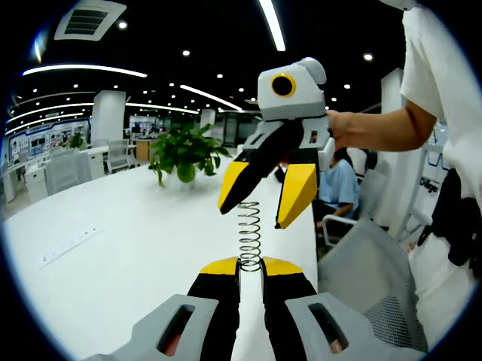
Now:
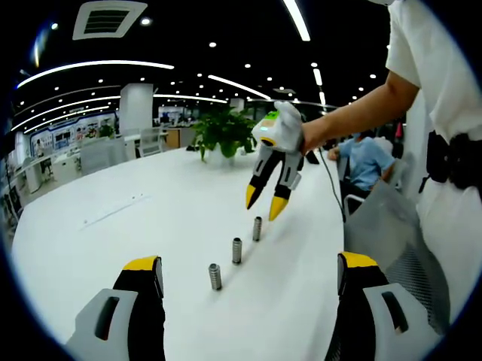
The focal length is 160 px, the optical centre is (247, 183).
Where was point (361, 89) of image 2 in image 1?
[334, 99]
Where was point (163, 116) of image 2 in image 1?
[134, 126]
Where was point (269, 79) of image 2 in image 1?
[241, 90]
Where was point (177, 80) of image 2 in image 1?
[149, 89]
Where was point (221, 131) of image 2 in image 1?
[177, 152]
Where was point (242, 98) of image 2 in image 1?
[214, 109]
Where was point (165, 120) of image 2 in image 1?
[136, 130]
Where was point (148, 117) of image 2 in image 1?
[119, 127]
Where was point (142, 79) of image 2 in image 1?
[116, 86]
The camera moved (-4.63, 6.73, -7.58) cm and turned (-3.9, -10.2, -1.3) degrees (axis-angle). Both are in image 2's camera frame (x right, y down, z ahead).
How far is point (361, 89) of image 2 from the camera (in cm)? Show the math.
Match in image 1: (334, 99)
Lens distortion: too large to triangulate
Estimated depth ≈ 368.2 cm
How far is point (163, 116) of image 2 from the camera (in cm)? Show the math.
Match in image 1: (134, 126)
Lens distortion: too large to triangulate
Estimated depth ≈ 515.1 cm
